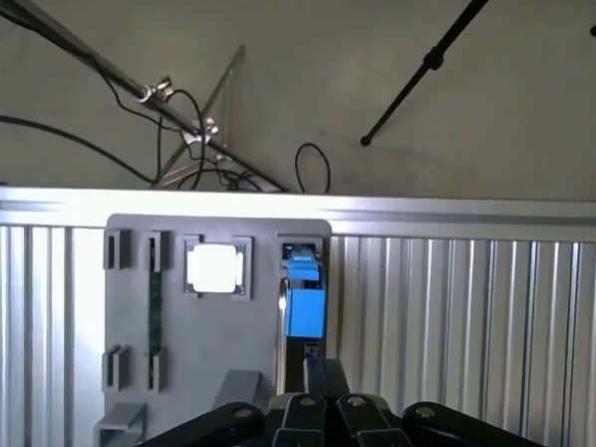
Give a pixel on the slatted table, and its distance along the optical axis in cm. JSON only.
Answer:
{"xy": [454, 319], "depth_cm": 37.2}

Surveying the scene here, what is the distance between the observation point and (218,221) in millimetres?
362

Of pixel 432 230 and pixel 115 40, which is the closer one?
pixel 432 230

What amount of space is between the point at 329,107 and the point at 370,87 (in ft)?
0.46

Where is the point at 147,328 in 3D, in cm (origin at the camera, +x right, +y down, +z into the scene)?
(-14.1, 9.8, 36.2)

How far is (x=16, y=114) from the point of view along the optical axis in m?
1.20

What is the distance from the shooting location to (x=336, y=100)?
119.9cm

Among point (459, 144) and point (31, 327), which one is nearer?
point (31, 327)

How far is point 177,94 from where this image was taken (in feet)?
3.92

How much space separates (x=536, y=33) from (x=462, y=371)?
1247 millimetres

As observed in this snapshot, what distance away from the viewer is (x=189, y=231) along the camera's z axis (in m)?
0.36

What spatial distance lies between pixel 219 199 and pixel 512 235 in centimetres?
27.8

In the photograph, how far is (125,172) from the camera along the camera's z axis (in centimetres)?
120.3

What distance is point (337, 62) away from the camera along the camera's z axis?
3.934 ft

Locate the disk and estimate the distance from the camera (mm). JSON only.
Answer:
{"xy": [303, 308], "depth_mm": 210}

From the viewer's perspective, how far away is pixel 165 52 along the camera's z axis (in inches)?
47.10

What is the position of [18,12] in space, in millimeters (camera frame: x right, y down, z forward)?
(-214, -162, 296)

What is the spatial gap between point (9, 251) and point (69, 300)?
74mm
